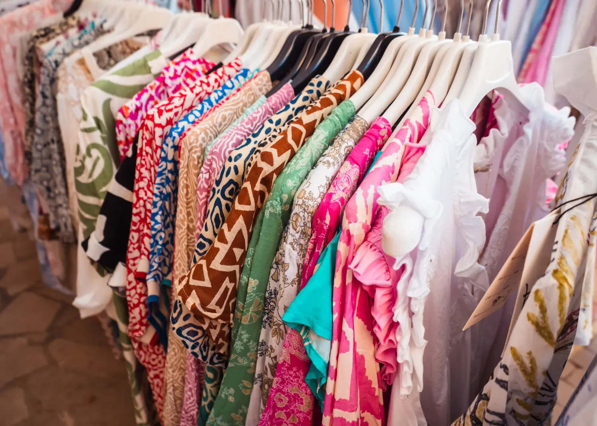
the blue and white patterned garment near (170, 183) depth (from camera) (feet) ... 4.0
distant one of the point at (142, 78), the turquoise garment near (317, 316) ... point at (142, 78)
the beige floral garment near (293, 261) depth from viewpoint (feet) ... 3.1
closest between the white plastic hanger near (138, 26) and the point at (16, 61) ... white plastic hanger near (138, 26)
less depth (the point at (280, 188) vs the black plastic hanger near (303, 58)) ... point at (280, 188)
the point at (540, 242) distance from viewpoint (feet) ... 2.5
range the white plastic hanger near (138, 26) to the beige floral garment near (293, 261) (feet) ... 3.5
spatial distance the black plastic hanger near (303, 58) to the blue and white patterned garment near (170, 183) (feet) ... 1.5
